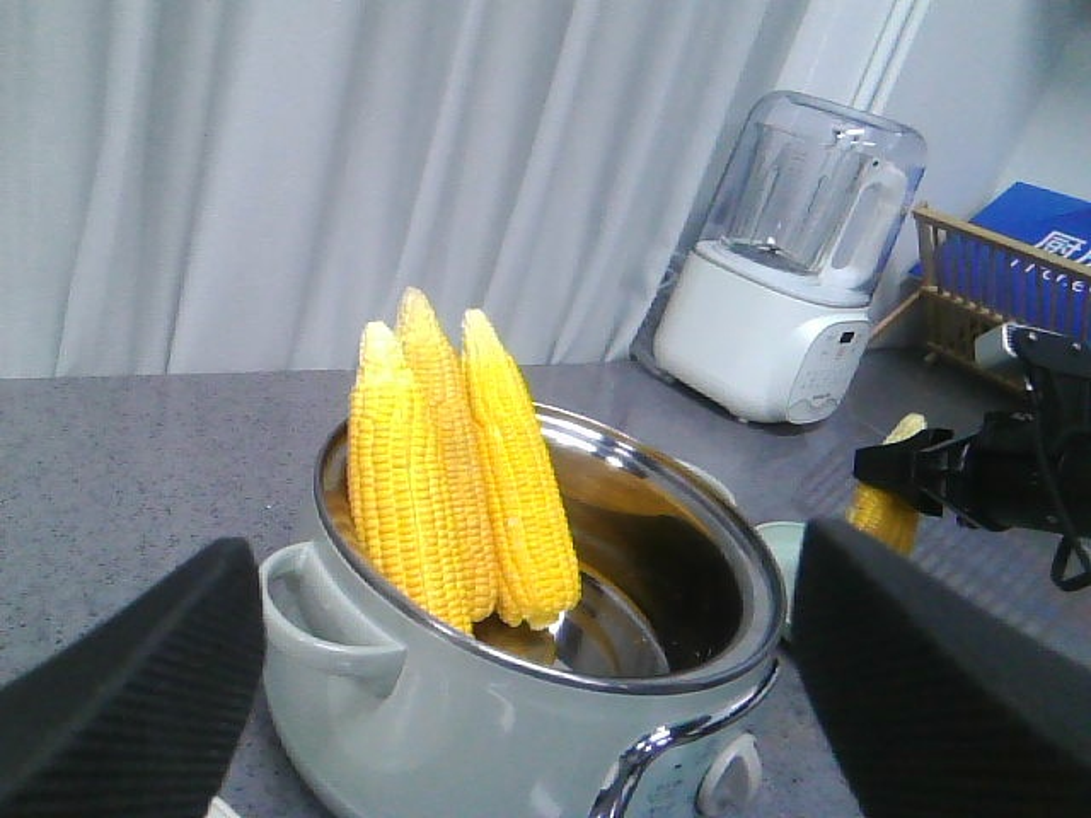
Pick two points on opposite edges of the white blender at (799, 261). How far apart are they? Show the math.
Real size ≈ 20.7 cm
Edge pixels: (707, 222), (871, 292)
Apparent size = √((871 − 707)² + (292 − 222)²) = 178 px
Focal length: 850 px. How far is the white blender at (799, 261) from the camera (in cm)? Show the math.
Distance from the camera = focal length × real size ÷ apparent size = 850 × 20.7 ÷ 178 = 98.8 cm
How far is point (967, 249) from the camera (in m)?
1.336
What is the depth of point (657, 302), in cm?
103.6
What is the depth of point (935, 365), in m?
1.595
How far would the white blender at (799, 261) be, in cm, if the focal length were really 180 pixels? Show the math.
Distance from the camera = focal length × real size ÷ apparent size = 180 × 20.7 ÷ 178 = 20.9 cm
